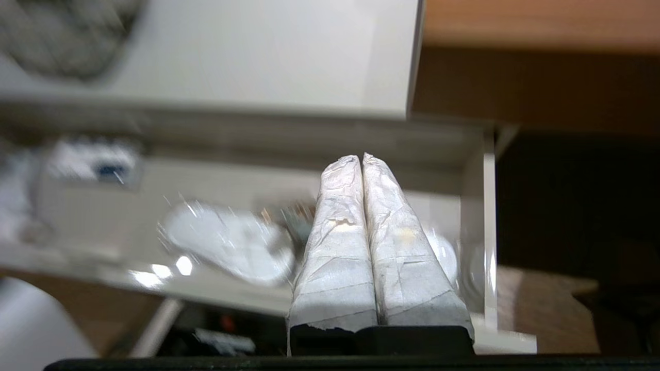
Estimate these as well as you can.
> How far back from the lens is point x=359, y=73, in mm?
478 mm
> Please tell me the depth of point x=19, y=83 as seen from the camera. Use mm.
607 mm
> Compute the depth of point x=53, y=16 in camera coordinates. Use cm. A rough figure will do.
54 cm
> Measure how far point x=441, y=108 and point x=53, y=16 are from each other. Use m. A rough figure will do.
0.64 m
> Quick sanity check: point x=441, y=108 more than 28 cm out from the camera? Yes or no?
yes
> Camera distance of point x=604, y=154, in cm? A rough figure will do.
100 cm
